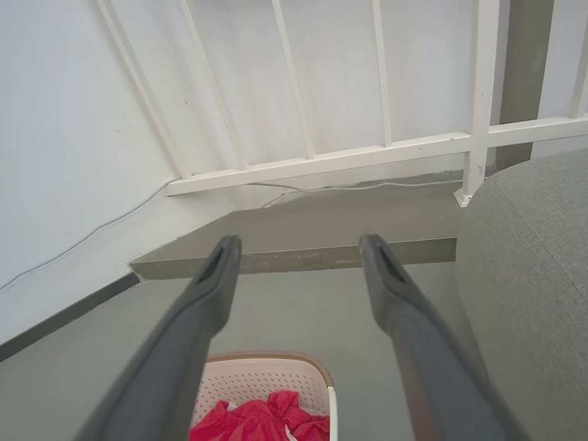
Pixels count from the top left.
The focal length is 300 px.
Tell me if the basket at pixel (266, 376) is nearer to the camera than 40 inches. yes
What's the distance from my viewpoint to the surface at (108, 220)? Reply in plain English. About 32.6 inches from the camera.
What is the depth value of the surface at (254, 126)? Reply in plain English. About 37.9 inches from the camera.
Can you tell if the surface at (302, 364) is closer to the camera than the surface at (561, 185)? no
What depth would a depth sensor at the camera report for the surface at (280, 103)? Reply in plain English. That's 36.1 inches.
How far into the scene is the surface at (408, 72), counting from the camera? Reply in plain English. I'd say 32.2 inches.
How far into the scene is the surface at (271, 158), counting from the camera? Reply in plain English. Close to 40.1 inches.
